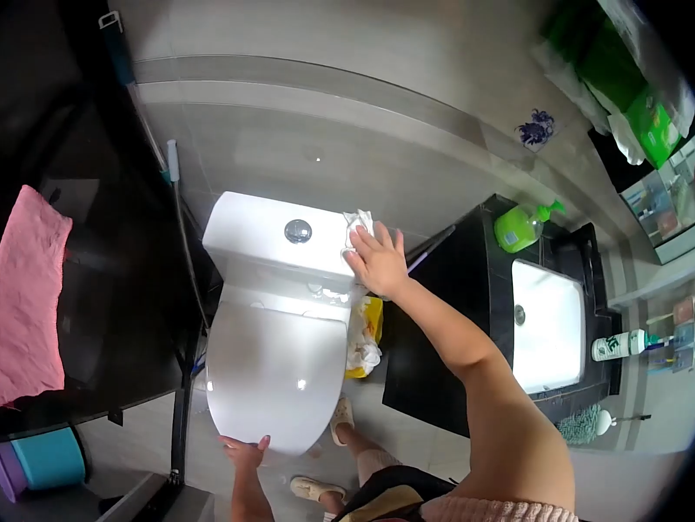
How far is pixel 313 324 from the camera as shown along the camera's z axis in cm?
73.6

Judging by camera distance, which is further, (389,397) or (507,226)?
(389,397)

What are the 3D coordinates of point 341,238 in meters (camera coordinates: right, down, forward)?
(-0.012, -0.047, 0.556)

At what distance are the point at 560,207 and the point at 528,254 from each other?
0.646ft

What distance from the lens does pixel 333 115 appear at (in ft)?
1.185

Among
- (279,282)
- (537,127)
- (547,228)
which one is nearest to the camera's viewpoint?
(537,127)

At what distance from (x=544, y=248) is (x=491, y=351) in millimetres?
404

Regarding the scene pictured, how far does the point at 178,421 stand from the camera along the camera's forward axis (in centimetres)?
84.0

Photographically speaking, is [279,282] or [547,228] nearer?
[547,228]

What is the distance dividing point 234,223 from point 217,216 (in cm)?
4.2

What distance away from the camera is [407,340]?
0.838 meters

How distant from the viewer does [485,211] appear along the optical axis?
0.530 metres

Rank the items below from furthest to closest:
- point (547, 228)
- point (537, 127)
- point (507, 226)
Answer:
point (547, 228) → point (507, 226) → point (537, 127)

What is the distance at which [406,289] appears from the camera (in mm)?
480

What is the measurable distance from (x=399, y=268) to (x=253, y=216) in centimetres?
31.5

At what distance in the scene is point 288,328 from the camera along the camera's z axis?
0.718 m

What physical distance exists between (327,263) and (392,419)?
95.1 cm

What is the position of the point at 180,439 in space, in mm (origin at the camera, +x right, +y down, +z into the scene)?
(-728, 805, 819)

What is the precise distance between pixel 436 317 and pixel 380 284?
0.120 meters

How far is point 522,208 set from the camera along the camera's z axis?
18.03 inches

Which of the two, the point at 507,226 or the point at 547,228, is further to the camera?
the point at 547,228

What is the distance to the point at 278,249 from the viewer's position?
537mm

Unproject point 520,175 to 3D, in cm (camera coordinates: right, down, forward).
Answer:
(35.8, -17.5, 44.5)
